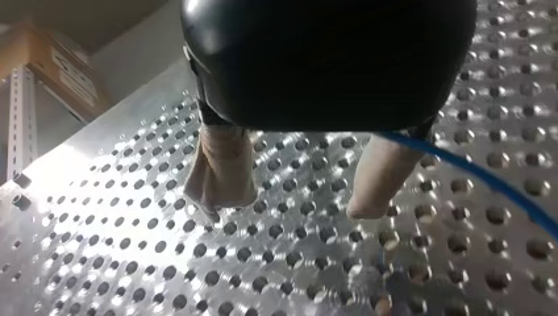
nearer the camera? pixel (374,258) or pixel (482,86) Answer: Pixel (374,258).
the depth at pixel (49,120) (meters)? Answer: 1.34 metres.
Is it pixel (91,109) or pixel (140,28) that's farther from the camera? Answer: Pixel (140,28).
